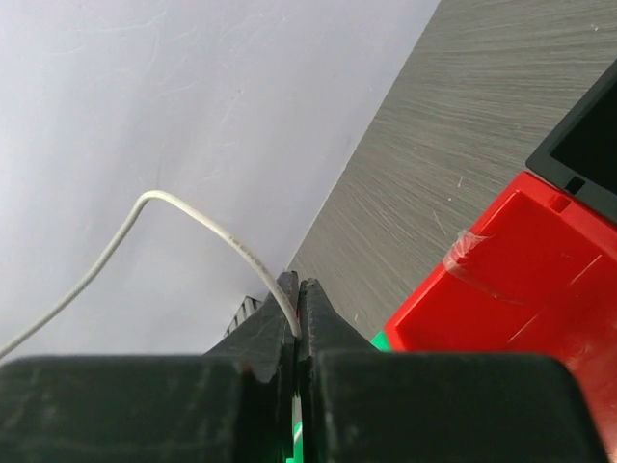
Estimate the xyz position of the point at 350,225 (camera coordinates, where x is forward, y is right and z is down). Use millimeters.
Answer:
(518, 52, -8)

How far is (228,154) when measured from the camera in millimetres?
642

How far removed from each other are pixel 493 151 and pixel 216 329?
0.572 metres

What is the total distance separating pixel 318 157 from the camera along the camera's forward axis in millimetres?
675

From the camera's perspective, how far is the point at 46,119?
1.868 feet

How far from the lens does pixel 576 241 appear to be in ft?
0.738

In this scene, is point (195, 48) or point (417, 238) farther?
point (195, 48)

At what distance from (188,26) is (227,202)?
0.255 meters

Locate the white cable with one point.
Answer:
(195, 214)

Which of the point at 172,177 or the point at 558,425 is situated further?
the point at 172,177

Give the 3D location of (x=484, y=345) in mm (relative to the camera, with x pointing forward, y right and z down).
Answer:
(260, 110, 72)

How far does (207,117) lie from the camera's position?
2.017ft

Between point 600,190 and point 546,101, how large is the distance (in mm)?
185

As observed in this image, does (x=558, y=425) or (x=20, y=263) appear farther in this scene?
(x=20, y=263)

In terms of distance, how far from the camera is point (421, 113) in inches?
18.72

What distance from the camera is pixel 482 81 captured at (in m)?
0.399

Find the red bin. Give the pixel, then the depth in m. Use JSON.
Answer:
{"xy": [578, 319], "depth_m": 0.231}

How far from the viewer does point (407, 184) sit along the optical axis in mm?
441

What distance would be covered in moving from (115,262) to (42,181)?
15.8cm
